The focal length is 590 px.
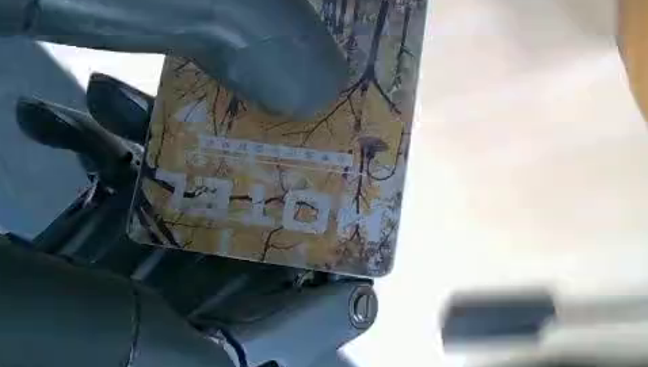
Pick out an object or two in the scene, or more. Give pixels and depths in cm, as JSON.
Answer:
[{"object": "card", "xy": [286, 176], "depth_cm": 12.2}]

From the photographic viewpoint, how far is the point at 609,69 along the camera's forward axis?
24.6 cm

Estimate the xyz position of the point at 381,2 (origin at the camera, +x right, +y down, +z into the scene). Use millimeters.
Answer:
(12, -38, 123)

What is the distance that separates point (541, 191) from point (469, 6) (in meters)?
0.133

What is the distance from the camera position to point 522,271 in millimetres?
375

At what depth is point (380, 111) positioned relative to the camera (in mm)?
122

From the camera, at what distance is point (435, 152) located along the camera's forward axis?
281 mm

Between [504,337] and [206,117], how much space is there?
342mm

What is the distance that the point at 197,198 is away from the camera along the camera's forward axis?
0.401ft

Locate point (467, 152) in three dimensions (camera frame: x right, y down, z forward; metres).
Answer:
(0.069, -0.015, 0.283)

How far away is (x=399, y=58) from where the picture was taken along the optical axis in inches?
4.81

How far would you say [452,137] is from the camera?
27.4cm

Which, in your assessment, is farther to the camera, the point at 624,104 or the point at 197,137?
the point at 624,104

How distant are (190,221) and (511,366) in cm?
45.0

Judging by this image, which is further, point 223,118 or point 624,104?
point 624,104

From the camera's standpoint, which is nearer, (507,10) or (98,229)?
(98,229)

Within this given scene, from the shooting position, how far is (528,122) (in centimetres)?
27.0

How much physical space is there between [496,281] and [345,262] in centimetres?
28.4
